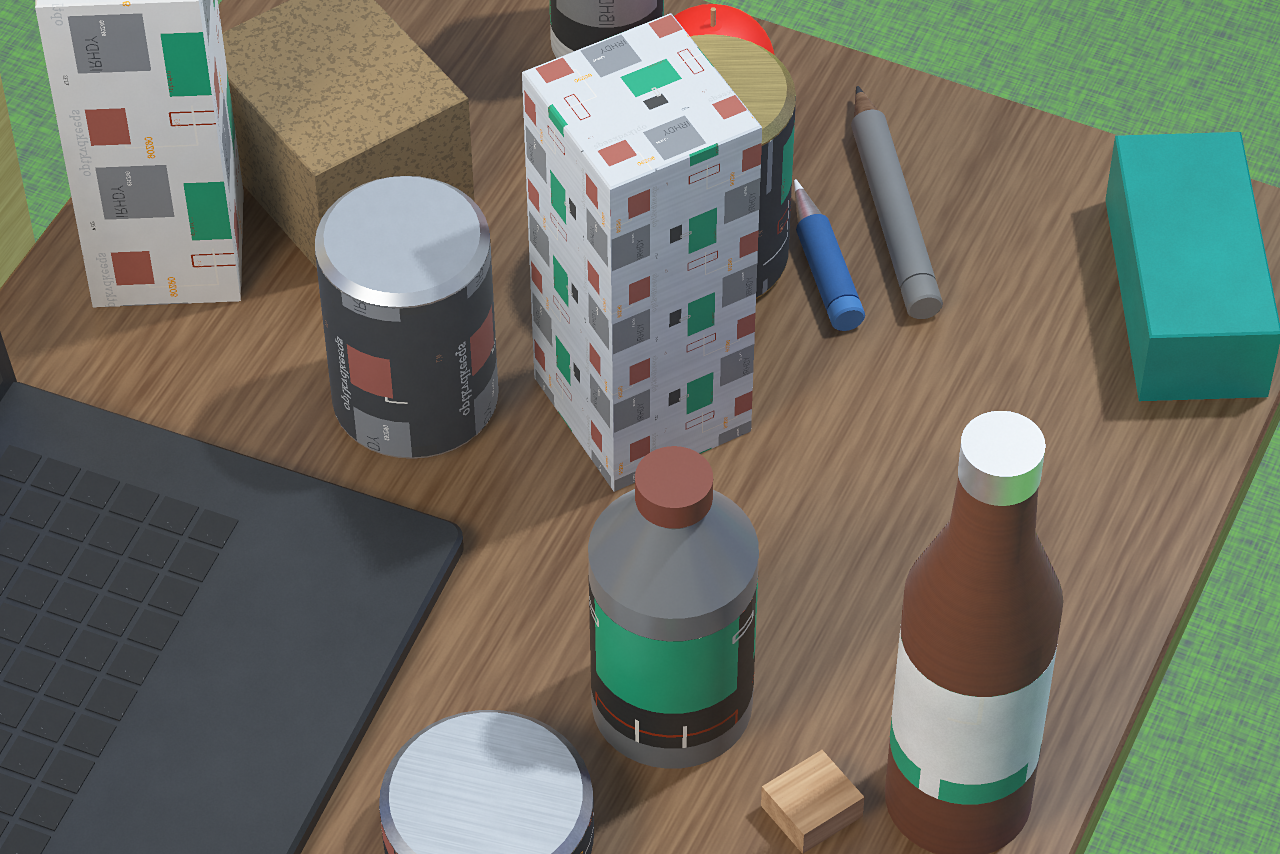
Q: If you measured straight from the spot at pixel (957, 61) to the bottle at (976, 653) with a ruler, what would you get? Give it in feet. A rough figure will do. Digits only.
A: 6
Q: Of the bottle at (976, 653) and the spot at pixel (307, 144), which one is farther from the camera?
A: spot at pixel (307, 144)
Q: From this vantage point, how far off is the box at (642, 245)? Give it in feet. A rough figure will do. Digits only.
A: 5
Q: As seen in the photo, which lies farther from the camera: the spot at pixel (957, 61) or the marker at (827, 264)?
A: spot at pixel (957, 61)
